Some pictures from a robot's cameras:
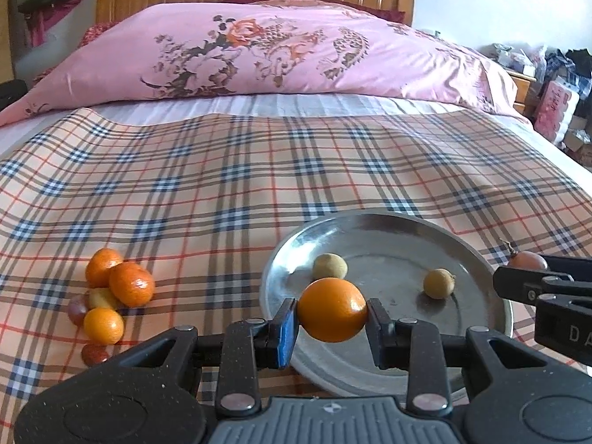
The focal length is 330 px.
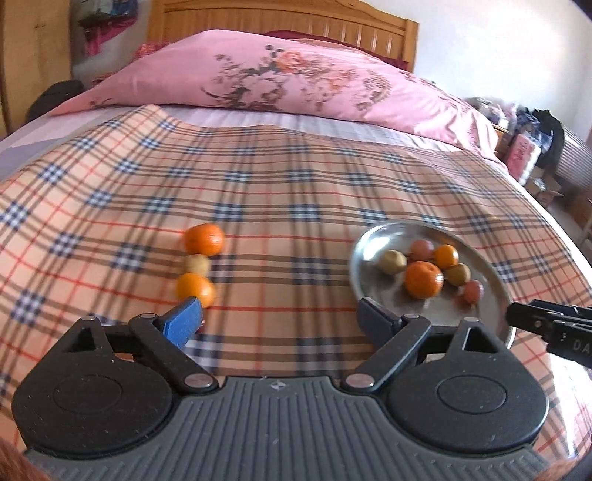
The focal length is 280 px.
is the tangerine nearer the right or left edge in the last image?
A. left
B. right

A

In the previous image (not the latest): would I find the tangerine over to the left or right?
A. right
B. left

B

